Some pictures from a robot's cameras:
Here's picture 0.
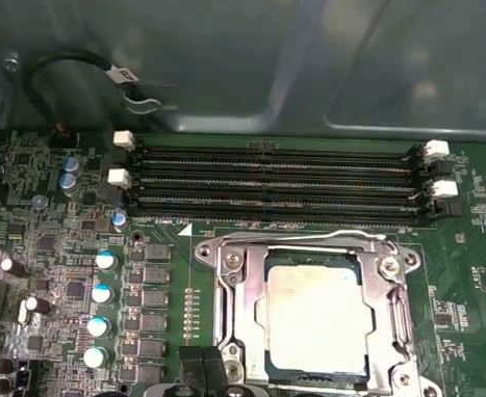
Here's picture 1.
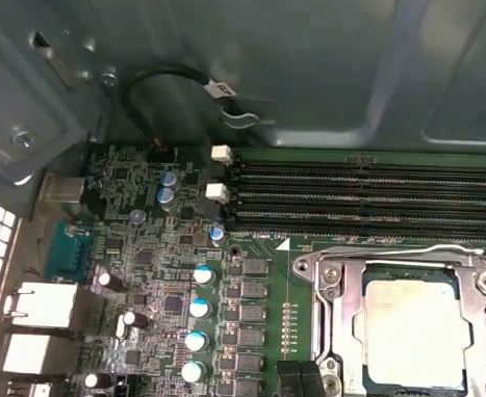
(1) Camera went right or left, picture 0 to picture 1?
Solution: Left
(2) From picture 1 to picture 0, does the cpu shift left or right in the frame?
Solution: Left
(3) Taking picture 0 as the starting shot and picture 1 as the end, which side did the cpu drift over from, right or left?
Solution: Left
